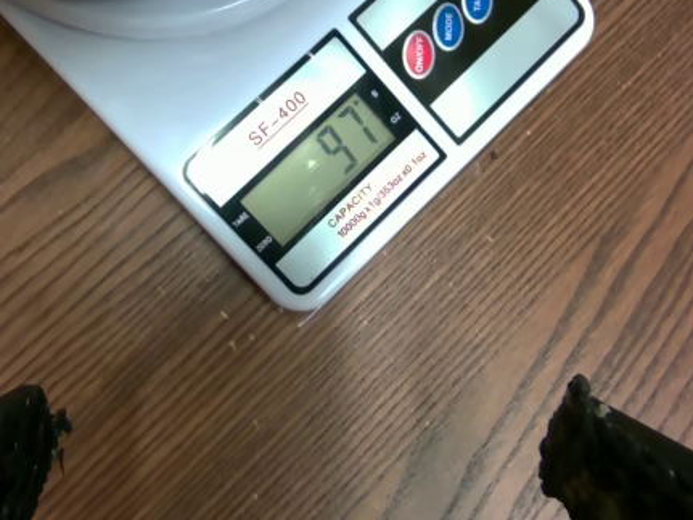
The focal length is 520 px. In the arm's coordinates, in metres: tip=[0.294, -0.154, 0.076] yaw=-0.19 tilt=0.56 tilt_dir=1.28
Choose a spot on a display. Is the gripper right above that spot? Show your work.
Display: pixel (343, 147)
Going straight down, the gripper lands at: (293, 354)
Offset right in the image ~ 0.014 m
Offset up in the image ~ 0.068 m
Image right, in the arm's axes = (cos(yaw), sin(yaw)) = (cos(-0.19), sin(-0.19)) = (0.982, -0.189)
Image up, in the arm's axes = (-sin(yaw), cos(yaw)) = (0.189, 0.982)
Move = offset right * image right + offset up * image up = 0.014 * (0.982, -0.189) + 0.068 * (0.189, 0.982) = (0.027, 0.064) m
New position = tip + move = (0.294, -0.154) + (0.027, 0.064) = (0.321, -0.090) m
Length of the move = sqrt(0.027**2 + 0.064**2) = 0.069 m
Lined up (within 0.02 m)? 0.069 >= 0.02, so no
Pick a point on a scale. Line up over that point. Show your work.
Scale: pixel (306, 84)
Going straight down, the gripper lands at: (293, 354)
Offset right in the image ~ 0.002 m
Offset up in the image ~ 0.087 m
Image right, in the arm's axes = (cos(yaw), sin(yaw)) = (cos(-0.19), sin(-0.19)) = (0.982, -0.189)
Image up, in the arm's axes = (-sin(yaw), cos(yaw)) = (0.189, 0.982)
Move = offset right * image right + offset up * image up = 0.002 * (0.982, -0.189) + 0.087 * (0.189, 0.982) = (0.018, 0.085) m
New position = tip + move = (0.294, -0.154) + (0.018, 0.085) = (0.312, -0.069) m
Length of the move = sqrt(0.018**2 + 0.085**2) = 0.087 m
Lined up before the move (within 0.02 m)? 0.087 >= 0.02, so no
